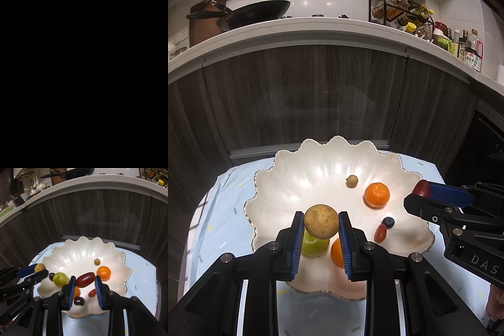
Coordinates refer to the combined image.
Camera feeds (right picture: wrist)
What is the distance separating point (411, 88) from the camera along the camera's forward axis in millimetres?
431

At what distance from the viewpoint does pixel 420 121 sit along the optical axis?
20.53 inches

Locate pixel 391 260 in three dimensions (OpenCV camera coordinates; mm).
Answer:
(29, 45, 66)

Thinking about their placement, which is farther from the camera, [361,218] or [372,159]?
[372,159]

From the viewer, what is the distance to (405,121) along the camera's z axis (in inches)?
20.27

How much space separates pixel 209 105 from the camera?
339 millimetres

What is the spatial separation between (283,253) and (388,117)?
0.519 meters

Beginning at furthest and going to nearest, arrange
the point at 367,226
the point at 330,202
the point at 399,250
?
the point at 330,202
the point at 367,226
the point at 399,250

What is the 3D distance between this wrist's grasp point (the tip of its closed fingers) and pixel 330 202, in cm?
15.6

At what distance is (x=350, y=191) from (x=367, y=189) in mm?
41

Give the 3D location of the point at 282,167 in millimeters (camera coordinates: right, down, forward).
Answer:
(-95, -1, 272)

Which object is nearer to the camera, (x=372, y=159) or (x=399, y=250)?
(x=399, y=250)

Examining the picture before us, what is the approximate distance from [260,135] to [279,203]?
30.1 cm

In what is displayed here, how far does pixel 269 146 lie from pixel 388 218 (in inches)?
16.67

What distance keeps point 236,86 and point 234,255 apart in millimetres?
413

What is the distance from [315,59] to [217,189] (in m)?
0.394

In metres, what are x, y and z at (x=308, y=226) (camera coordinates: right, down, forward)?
(-0.019, 0.042, 0.107)

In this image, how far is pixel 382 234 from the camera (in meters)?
0.226

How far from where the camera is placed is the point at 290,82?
14.57 inches

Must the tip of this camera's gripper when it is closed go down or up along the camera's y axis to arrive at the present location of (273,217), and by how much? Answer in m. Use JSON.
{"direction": "down", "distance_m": 0.036}

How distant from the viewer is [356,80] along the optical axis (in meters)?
0.401

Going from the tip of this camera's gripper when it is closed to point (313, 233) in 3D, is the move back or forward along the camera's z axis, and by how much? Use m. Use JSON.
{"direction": "back", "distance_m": 0.022}

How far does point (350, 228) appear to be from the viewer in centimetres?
9.8

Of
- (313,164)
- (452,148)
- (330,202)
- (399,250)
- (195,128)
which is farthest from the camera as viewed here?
(452,148)

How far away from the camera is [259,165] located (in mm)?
345

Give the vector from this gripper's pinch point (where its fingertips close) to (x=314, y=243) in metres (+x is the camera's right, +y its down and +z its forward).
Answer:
(-0.013, 0.054, 0.056)

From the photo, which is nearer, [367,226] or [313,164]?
[367,226]
